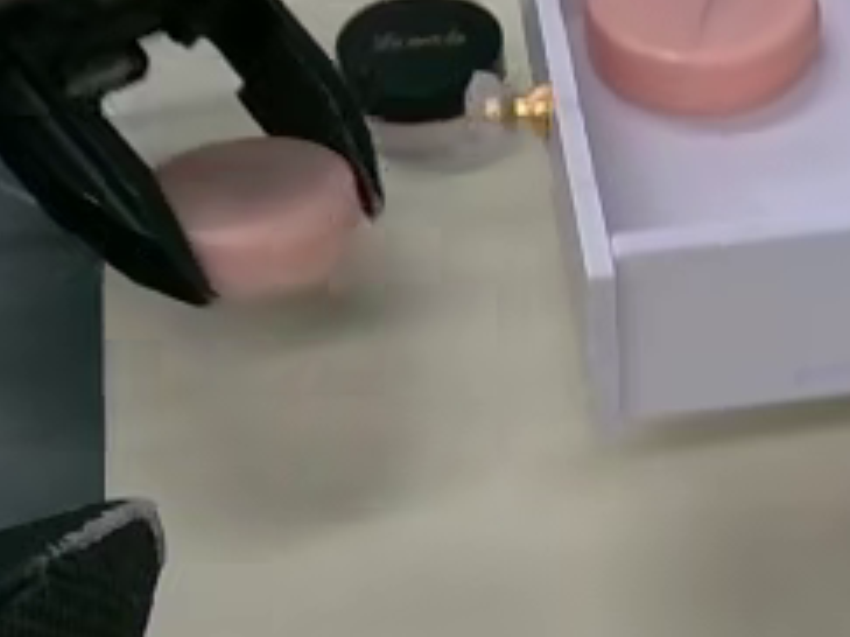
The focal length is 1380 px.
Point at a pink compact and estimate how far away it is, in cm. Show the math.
Location: (701, 5)
Edges: (589, 19), (816, 19)
Apparent size = 816 − 589 = 227 px
True size ≈ 5.1 cm
Depth = focal length × true size / apparent size = 1380 × 5.1 / 227 = 31.0 cm
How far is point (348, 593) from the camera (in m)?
0.324
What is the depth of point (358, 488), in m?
0.341
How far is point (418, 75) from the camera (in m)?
0.400
